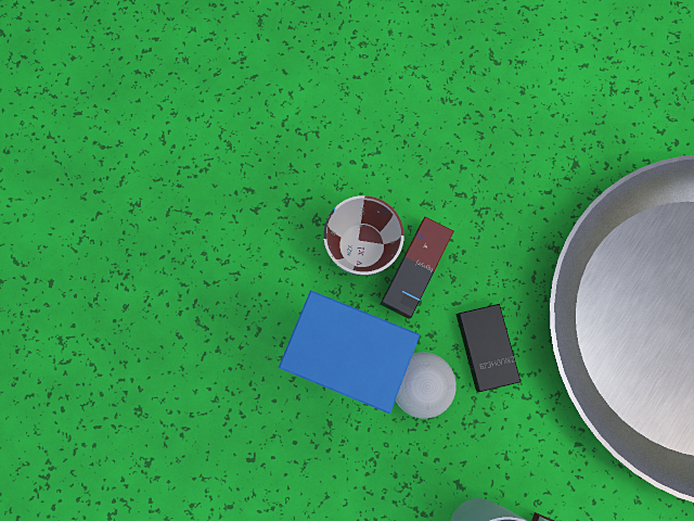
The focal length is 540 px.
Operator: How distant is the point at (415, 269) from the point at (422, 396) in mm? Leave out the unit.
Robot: 87
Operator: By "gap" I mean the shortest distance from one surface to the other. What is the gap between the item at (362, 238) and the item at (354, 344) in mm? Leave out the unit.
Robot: 29
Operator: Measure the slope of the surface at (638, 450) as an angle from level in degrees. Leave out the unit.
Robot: 36
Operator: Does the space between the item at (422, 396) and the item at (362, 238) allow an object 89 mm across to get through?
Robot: No
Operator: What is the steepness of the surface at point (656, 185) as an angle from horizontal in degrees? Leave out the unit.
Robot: 38
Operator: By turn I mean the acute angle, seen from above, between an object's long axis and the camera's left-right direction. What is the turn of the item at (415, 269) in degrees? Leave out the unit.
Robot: 63
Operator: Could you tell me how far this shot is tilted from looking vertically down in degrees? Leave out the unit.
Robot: 9
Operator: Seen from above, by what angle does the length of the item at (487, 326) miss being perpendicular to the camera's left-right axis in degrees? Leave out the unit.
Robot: 15
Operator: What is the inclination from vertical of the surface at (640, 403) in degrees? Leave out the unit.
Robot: 90
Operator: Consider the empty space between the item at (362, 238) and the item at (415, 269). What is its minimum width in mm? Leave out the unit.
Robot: 7
